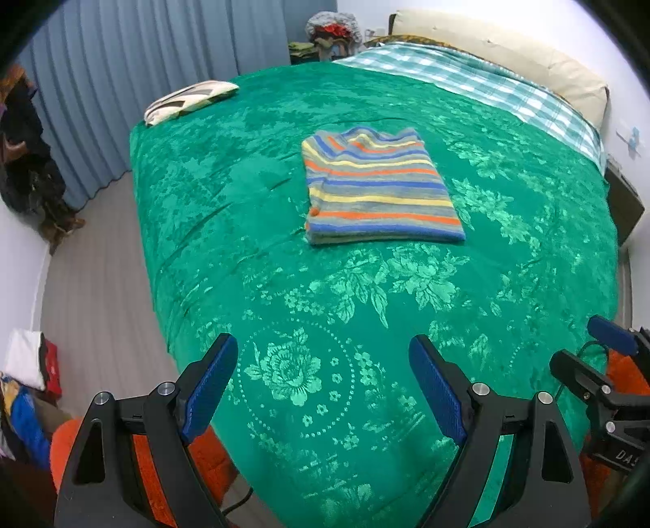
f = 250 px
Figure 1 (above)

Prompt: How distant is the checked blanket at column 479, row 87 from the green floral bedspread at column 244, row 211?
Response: 52.9 inches

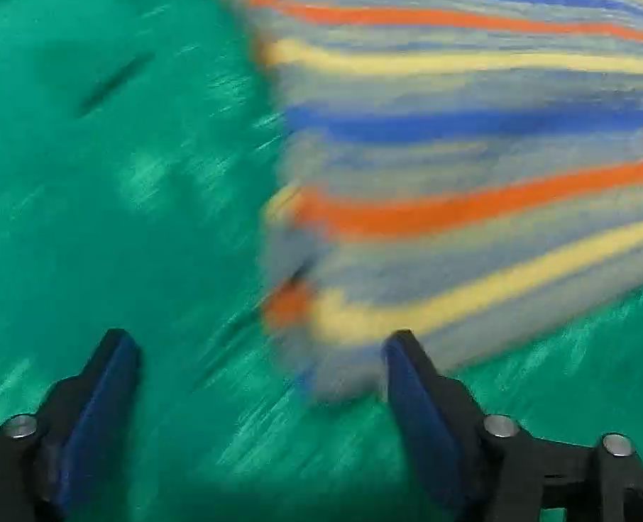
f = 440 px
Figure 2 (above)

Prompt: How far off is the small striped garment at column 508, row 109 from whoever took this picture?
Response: 6.0 inches

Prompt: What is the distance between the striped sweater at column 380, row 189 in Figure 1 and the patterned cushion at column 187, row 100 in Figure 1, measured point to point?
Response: 35.0 inches

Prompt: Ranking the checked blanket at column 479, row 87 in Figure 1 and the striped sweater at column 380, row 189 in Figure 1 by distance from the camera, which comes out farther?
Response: the checked blanket

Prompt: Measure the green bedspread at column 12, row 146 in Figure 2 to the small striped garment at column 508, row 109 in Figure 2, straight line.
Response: 7.4 inches

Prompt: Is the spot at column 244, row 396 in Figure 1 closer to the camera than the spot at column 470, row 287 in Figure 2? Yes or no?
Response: no

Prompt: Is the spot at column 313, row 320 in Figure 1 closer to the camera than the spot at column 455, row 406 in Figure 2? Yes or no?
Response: no

